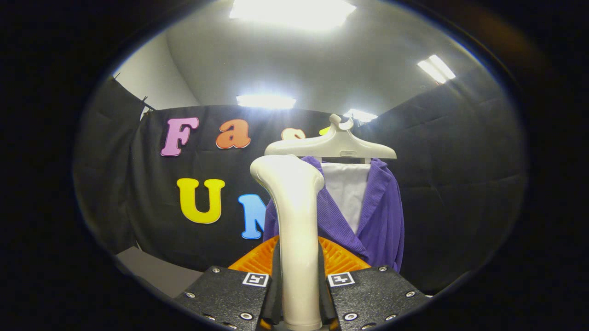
[request] Okay, point (298, 100) versus the white panel at (347, 193): which one's closer to the camera?
[reply] the white panel at (347, 193)
[request] Which is nearest the camera out of the jacket at (382, 220) and point (293, 97)?
[reply] the jacket at (382, 220)
[request] Depth estimate for the open ceiling at (322, 64), please. Measure in m.
[reply] roughly 1.642 m
[request] Does point (341, 215) lie beyond 0.13 m of the camera? Reply YES or NO.
[reply] YES
[request] Let me know the depth of point (373, 146). Measure in m.
[reply] roughly 0.394 m
[request] How far back from the lens is point (359, 104) in m?
[reply] roughly 2.597 m
[request] For the log: distance between the open ceiling at (322, 64) and the white panel at (347, 193) in m?
[reply] roughly 2.274 m
